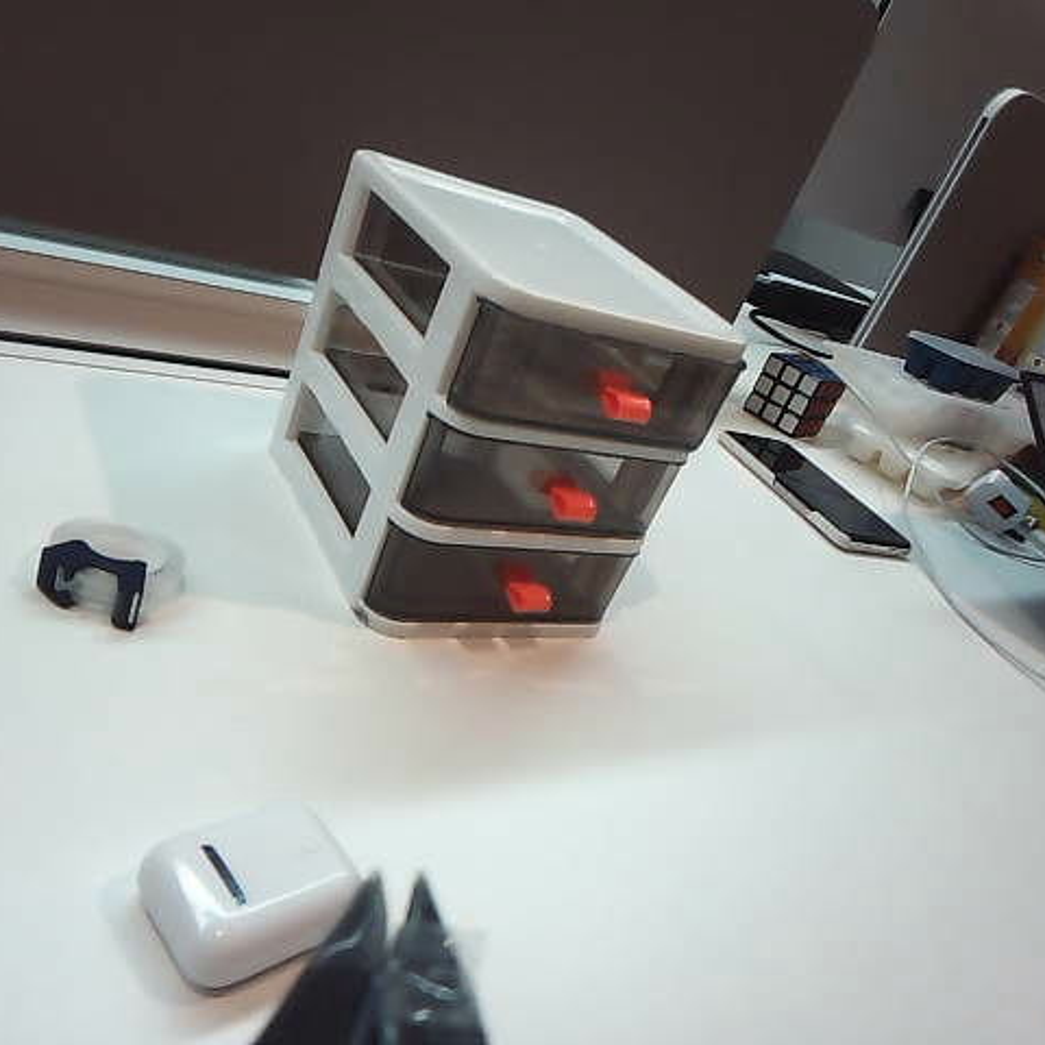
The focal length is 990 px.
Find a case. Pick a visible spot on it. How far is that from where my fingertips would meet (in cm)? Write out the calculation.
Where the fingertips would meet: at (396, 921), depth ≈ 9.5 cm
Case: at (247, 889), depth ≈ 25.9 cm
Ahead = object depth − fingertip depth = 25.9 − 9.5 = 16.4 cm
Right of the fingertips ≈ -5.5 cm
Down from the fingertips ≈ 5.7 cm
Distance = √(ahead² + right² + down²) = √(16.4² + (-5.5)² + 5.7²) = 18.2 cm
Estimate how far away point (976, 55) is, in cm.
108.0
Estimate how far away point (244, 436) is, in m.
0.52
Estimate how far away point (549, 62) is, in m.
0.69
